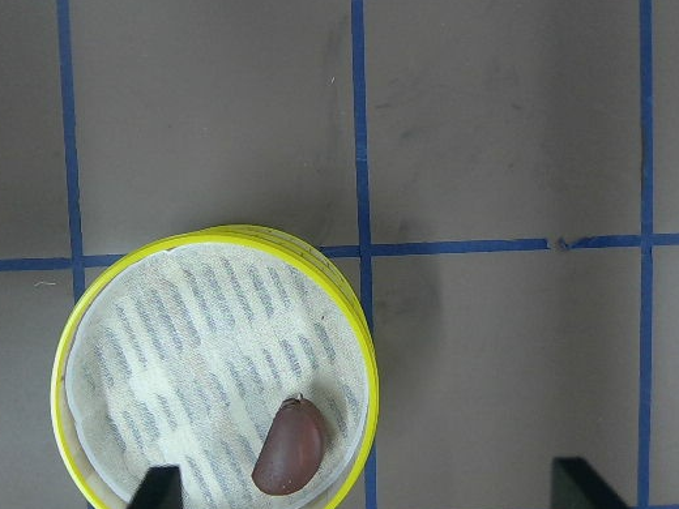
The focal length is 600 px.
Measured from the camera, the farther of pixel column 144, row 136 and pixel column 321, row 268 is pixel column 144, row 136.
From the lens, pixel column 524, row 251 is about 20.3 inches away.
Looking through the camera, pixel column 92, row 163 is about 19.7 inches away.
From where the picture was taken, pixel column 542, row 255 is about 20.3 inches away.
The estimated distance from pixel column 524, row 251 to pixel column 321, row 268 is 7.5 inches.
Pixel column 144, row 136 and pixel column 92, row 163 are 2.0 inches apart.
In this image, the depth of pixel column 291, row 80 is roughly 19.6 inches.
Seen from the camera, pixel column 674, row 208 lies at a depth of 20.3 inches.
